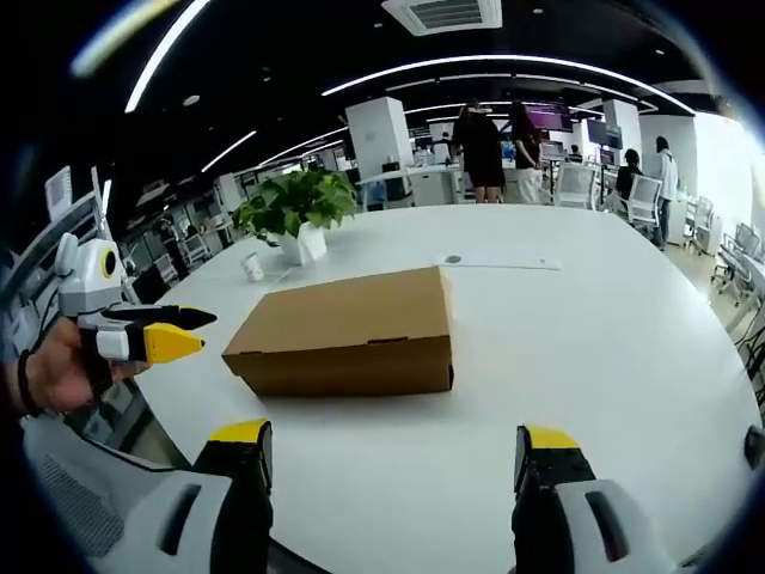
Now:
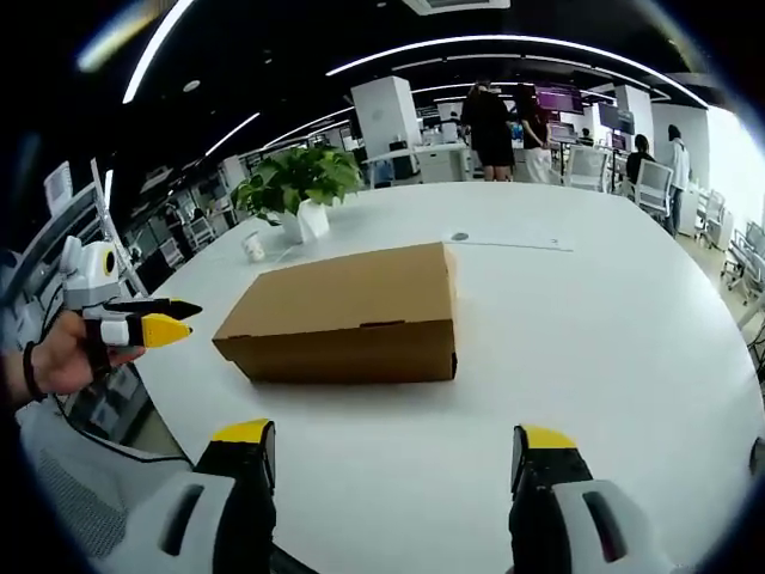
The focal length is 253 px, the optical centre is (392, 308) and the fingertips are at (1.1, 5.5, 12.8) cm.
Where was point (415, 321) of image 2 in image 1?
[417, 337]
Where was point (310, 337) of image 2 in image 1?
[318, 354]
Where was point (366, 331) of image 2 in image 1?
[370, 348]
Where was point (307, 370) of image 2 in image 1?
[314, 384]
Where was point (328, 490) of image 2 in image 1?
[333, 497]
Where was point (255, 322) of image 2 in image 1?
[263, 339]
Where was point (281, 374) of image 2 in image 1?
[287, 389]
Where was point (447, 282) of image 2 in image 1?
[444, 303]
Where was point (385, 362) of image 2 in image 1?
[387, 376]
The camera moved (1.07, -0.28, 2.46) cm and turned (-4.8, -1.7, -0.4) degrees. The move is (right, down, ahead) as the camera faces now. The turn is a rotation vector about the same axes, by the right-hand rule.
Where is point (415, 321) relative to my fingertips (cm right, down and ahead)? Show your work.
In image 1: (417, 337)
Lens distortion: small
Corrected for the turn = (417, 337) rotated by (4.8, 1.7, 0.4) degrees = (424, 316)
Shift in x = 424 − 415 = 9 px, too small to triangulate
Estimated depth ≈ 21.1 cm
Right of the camera = (x − centre x) × depth / focal length = (415 − 392) × 21.1 / 253 = 1.9 cm
Down from the camera = (y − centre y) × depth / focal length = (321 − 308) × 21.1 / 253 = 1.1 cm
From the fingertips = (right, down, depth) − fingertips = (1.9, 1.1, 21.1) − (1.1, 5.5, 12.8) = (0.8, -4.4, 8.3) cm
Would the fingertips close on that exact spot? no
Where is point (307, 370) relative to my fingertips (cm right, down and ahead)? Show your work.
In image 1: (314, 384)
Lens distortion: small
Corrected for the turn = (314, 384) rotated by (4.8, 1.7, 0.4) degrees = (323, 360)
Shift in x = 323 − 307 = 16 px
Pixels from centre = 323 − 392 = -69 px
Depth = (focal length × move right − pixels from centre × move ahead) / shift = (253 × 1.07 − (-69) × 2.46) / 16 = (270.71 − (-169.74)) / 16 = 440.45 / 16 = 27.5 cm
Right of the camera ≈ -9.8 cm
Down from the camera ≈ 7.1 cm
From the fingertips = (right, down, depth) − fingertips = (-9.8, 7.1, 27.5) − (1.1, 5.5, 12.8) = (-10.9, 1.6, 14.7) cm
Would the fingertips close on that exact spot? no
